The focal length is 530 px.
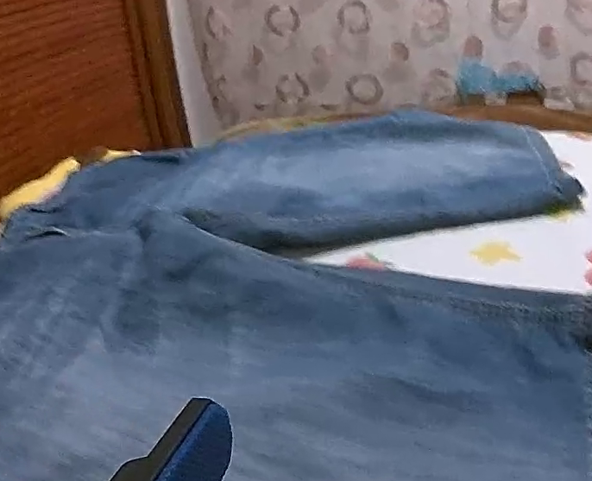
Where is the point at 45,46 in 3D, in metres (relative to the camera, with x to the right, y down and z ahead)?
(-0.659, -0.475, 1.179)

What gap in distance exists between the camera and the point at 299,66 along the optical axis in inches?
90.92

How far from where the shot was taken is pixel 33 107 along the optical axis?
1.171 metres

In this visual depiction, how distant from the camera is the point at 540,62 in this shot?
74.72 inches

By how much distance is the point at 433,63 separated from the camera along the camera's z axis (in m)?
2.079

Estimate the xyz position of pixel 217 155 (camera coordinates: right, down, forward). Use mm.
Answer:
(-81, -83, 527)

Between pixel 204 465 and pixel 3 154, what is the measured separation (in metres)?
1.226

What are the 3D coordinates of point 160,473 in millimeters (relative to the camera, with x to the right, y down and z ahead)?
(-27, 42, 90)

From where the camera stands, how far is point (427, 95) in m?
2.147

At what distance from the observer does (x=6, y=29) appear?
1.057m

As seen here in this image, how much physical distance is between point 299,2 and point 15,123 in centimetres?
145.5

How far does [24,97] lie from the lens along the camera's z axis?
1.141m

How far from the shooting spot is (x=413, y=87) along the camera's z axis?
215.5 centimetres

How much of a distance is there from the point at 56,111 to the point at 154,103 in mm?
439

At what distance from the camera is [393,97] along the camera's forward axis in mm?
2206
